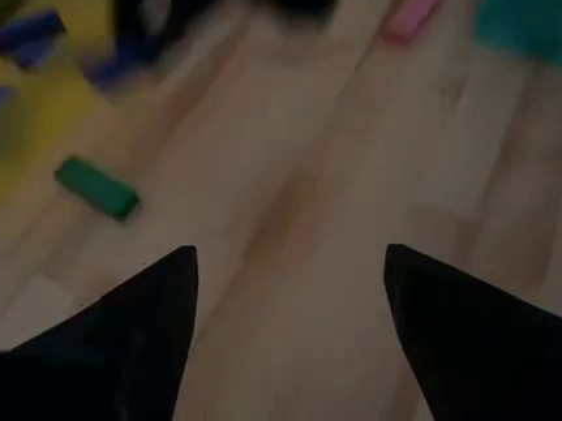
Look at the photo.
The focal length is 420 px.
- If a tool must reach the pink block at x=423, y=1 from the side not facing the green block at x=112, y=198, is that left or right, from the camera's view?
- Right
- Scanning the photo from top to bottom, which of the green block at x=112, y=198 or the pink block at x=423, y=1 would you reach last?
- The green block
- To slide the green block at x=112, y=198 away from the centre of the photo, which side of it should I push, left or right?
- Right
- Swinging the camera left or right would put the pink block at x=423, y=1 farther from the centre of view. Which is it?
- Left
